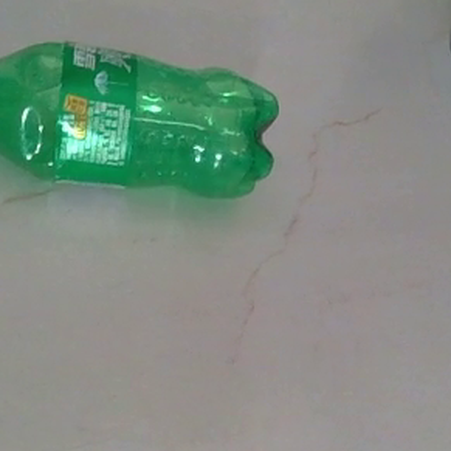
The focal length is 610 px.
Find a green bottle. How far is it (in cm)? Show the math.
Position in the image: (76, 112)
Opposite edges: (77, 180), (91, 46)
Apparent size = sqrt((91 - 77)**2 + (180 - 46)**2) = 135 px
True size ~ 5.7 cm
Depth = focal length * true size / apparent size = 610 * 5.7 / 135 = 25.8 cm
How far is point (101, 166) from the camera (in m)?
0.262
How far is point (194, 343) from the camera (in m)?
0.270
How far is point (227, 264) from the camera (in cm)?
30.0
